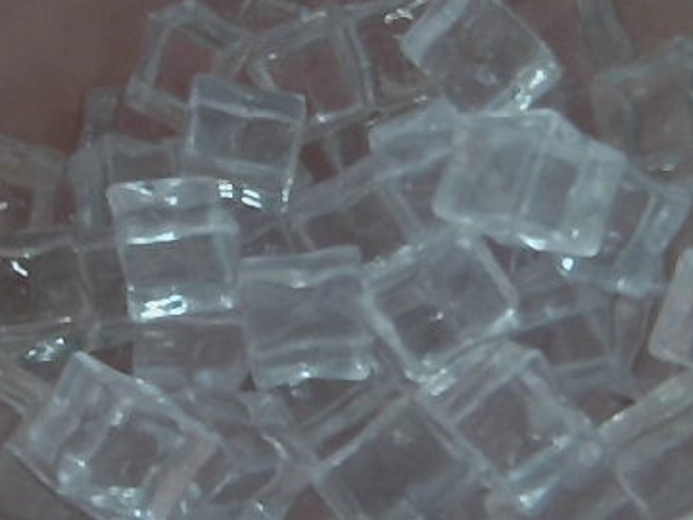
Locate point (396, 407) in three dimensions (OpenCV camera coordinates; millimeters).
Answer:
(10, 28, 171)

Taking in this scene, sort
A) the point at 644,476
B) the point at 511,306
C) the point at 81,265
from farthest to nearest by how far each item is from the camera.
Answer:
the point at 81,265, the point at 511,306, the point at 644,476

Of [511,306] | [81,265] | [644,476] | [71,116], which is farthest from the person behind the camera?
[71,116]

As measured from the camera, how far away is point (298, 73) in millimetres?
220

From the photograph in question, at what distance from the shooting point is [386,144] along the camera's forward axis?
0.200m

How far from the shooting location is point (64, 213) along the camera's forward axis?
20.8cm

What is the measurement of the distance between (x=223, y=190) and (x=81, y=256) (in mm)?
36

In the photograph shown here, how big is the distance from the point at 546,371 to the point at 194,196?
82 millimetres

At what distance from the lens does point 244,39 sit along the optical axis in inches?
8.78

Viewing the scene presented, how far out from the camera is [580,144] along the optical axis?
0.625 feet

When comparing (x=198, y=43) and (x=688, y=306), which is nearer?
(x=688, y=306)

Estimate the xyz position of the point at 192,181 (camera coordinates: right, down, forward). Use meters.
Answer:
(-0.034, -0.017, 0.197)

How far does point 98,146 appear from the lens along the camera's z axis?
0.681 ft

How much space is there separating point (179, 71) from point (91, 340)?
0.232ft

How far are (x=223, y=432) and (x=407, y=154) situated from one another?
7.1 centimetres

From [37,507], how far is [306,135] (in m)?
0.104

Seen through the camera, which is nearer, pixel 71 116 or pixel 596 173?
pixel 596 173

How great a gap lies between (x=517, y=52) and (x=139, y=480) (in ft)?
0.412

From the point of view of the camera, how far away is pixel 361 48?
219mm

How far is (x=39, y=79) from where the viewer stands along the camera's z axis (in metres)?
0.219

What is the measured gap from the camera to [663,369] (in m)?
0.181

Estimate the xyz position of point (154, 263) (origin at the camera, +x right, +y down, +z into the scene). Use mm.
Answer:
(-41, 1, 188)

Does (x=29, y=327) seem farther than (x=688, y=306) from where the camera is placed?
Yes
